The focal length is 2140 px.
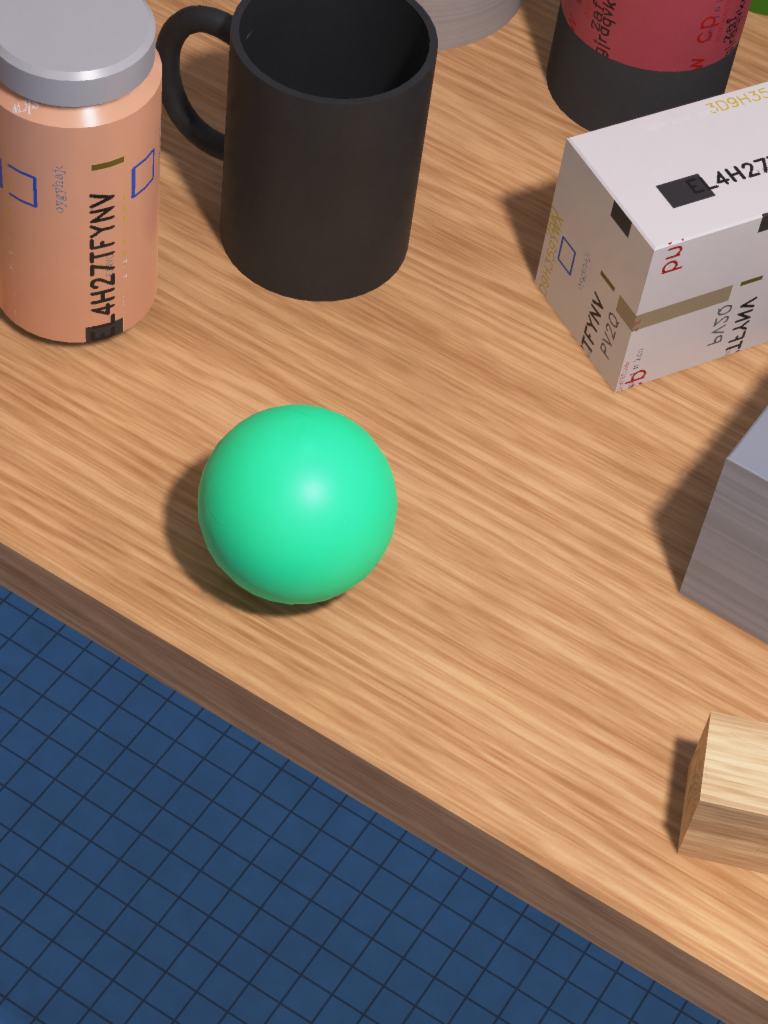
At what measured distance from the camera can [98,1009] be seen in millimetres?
1438

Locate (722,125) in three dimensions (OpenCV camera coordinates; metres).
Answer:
(0.125, -0.142, 0.789)

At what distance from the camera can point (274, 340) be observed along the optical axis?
80.5cm

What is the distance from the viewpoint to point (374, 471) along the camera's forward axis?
2.286ft

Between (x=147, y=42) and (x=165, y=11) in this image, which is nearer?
(x=147, y=42)

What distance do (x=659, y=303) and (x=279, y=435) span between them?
6.48 inches

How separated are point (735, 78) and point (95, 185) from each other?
329 millimetres

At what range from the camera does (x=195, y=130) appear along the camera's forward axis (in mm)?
830

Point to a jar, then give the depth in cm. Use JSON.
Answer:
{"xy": [79, 165], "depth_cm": 71.8}

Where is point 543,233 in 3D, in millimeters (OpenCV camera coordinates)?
(64, -111, 855)

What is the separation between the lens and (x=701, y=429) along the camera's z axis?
799mm

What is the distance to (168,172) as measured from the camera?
85.5cm

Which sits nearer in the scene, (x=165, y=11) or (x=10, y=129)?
(x=10, y=129)

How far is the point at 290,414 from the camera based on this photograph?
2.294 feet

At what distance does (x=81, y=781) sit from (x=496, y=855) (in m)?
0.90

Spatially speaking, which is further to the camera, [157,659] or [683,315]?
[683,315]

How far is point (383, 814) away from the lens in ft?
2.34

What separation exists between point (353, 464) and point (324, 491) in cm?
1.5
